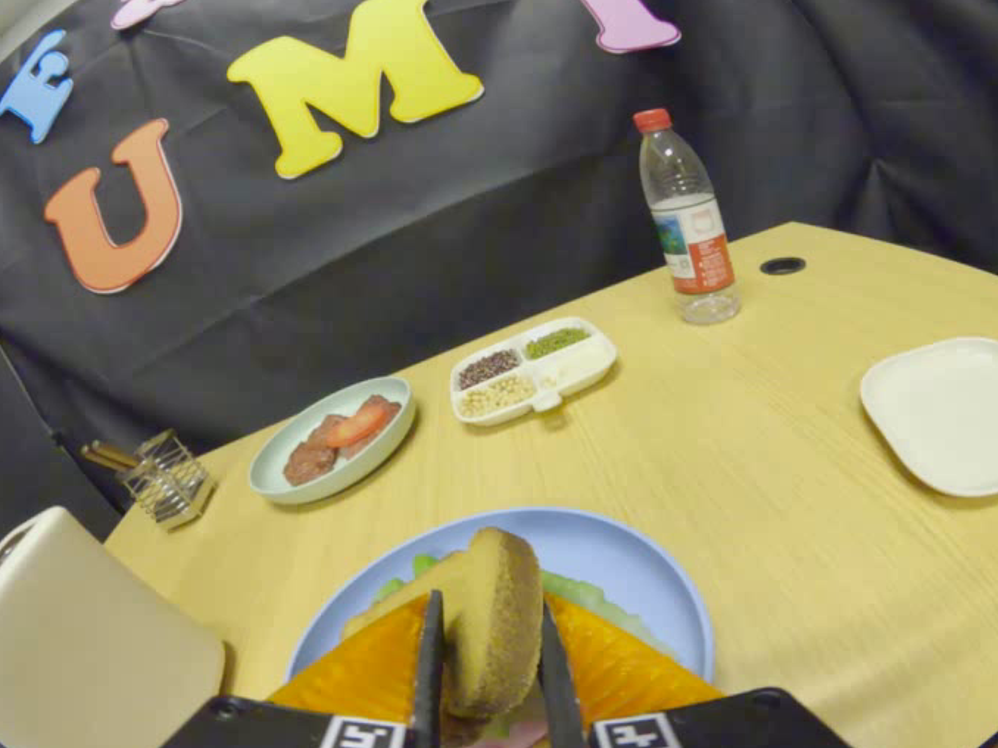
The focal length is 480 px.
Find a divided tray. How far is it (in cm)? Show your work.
Pixel: (533, 371)
Opposite edges: (452, 407), (611, 341)
Size in pixels = sqrt((611 - 452)**2 + (407 - 341)**2) = 172 px
Actual size ~ 16.9 cm
Distance from the camera = focal length * actual size / size in pixels = 480 * 16.9 / 172 = 47.2 cm
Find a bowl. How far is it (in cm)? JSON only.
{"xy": [330, 442], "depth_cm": 47.2}
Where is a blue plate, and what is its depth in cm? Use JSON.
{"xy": [641, 570], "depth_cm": 19.7}
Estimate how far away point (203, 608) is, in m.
0.304
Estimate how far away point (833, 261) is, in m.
0.456
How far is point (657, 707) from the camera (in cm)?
7.2
